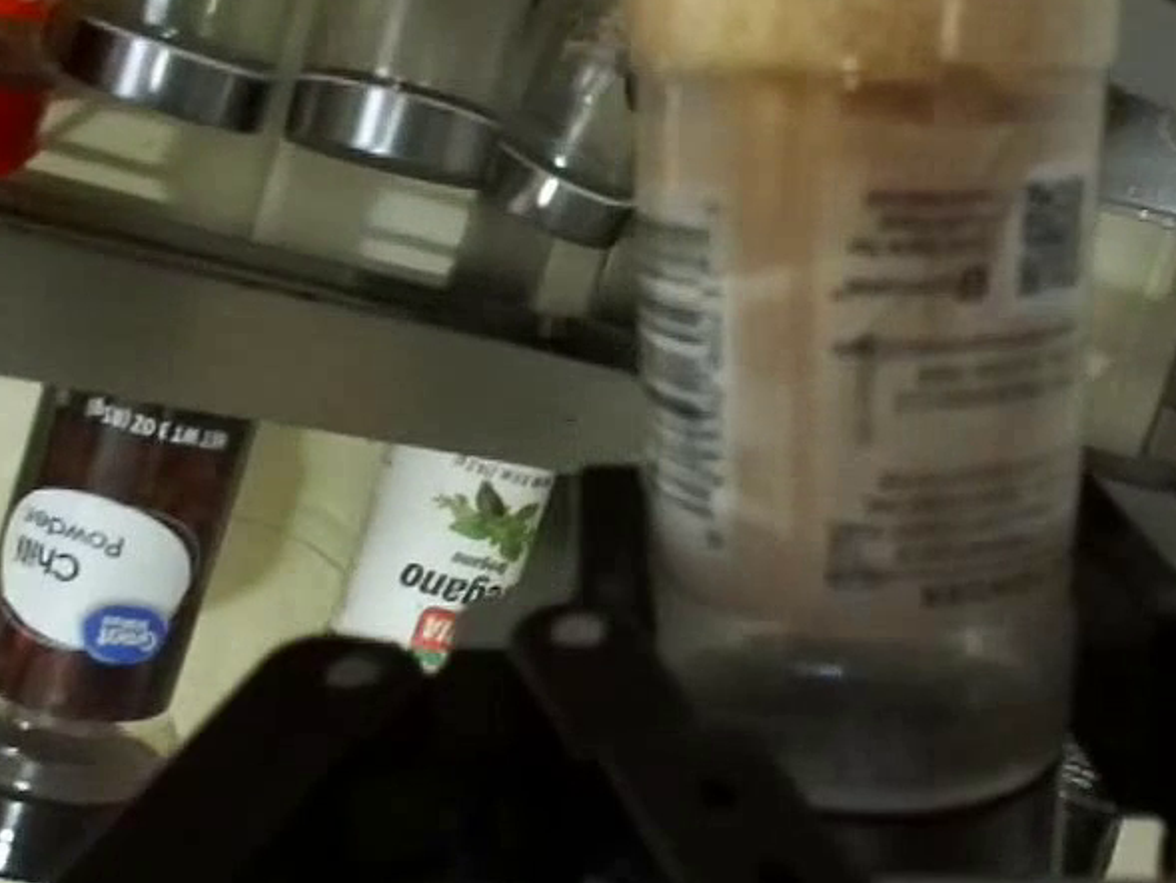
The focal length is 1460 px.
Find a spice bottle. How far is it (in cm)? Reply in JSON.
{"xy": [875, 34], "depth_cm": 11.5}
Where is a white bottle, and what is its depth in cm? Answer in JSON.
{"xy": [458, 504], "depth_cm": 35.5}
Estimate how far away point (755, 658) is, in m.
0.13
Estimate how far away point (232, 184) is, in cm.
34.6
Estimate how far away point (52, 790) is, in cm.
30.5
